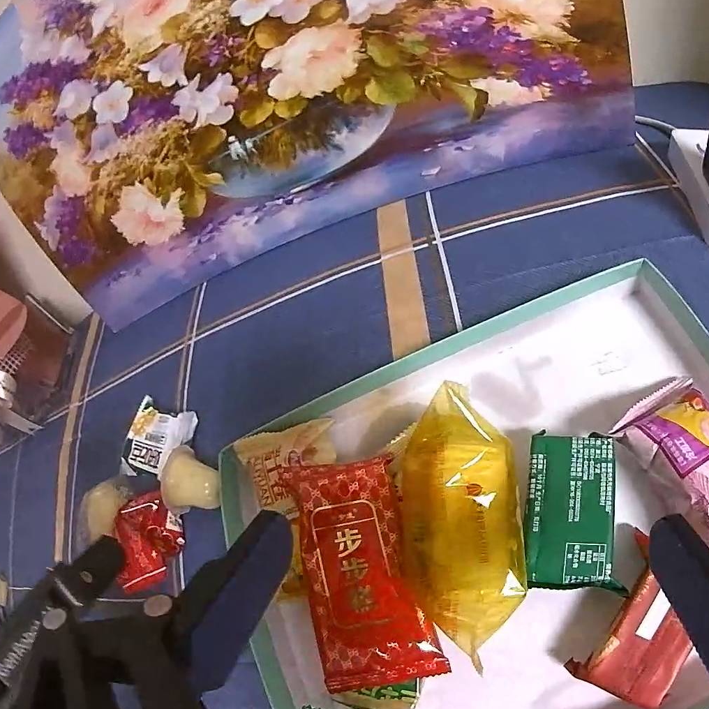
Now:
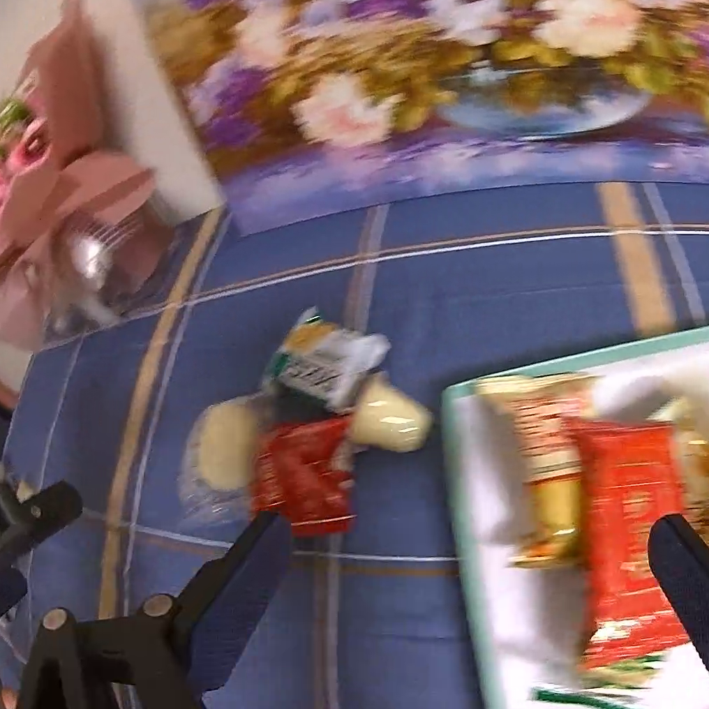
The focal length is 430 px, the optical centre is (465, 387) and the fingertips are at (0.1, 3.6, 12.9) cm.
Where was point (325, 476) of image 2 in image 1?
[159, 537]
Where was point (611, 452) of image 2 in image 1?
[318, 495]
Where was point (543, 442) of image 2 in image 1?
[270, 492]
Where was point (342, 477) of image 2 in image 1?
[176, 536]
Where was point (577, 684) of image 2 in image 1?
[341, 707]
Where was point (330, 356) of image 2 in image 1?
[155, 437]
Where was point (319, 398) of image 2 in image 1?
[153, 473]
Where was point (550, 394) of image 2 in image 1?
[278, 447]
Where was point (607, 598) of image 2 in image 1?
[328, 631]
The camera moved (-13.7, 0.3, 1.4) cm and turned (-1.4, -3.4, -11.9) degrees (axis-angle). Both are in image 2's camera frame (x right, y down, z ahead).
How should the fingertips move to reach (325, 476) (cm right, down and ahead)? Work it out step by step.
Same point in image 1: (159, 537)
Lens distortion: too large to triangulate
Depth by eye ~ 21.8 cm
Right of the camera ~ -7.5 cm
Down from the camera ~ 4.8 cm
Offset = (right, down, depth) - fingertips = (-7.5, 4.8, 21.8) - (0.1, 3.6, 12.9) = (-7.6, 1.2, 8.9) cm
Would closing now pinch that exact spot? no
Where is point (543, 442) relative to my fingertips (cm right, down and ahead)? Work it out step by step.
Same point in image 1: (270, 492)
Lens distortion: too large to triangulate
Depth by eye ~ 19.9 cm
Right of the camera = (x - centre x) * depth / focal length = (543 - 465) * 19.9 / 430 = 3.6 cm
Down from the camera = (y - centre y) * depth / focal length = (442 - 387) * 19.9 / 430 = 2.5 cm
Offset = (right, down, depth) - fingertips = (3.6, 2.5, 19.9) - (0.1, 3.6, 12.9) = (3.5, -1.1, 7.0) cm
Would closing now pinch that exact spot? no
